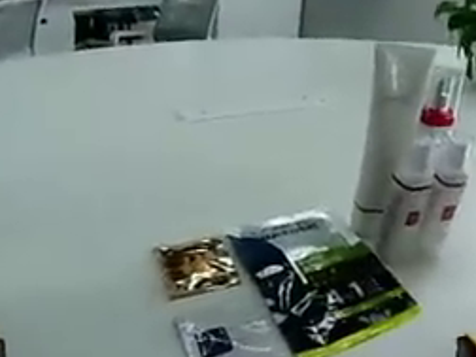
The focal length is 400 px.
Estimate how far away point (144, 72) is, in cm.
84.7
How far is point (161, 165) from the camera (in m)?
0.488
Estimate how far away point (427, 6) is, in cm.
258.3
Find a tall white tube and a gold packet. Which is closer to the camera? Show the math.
Tall white tube: at (401, 63), depth ≈ 29.8 cm
Gold packet: at (195, 267), depth ≈ 33.2 cm
Compare the depths: 29.8 < 33.2
Closer to the camera: tall white tube
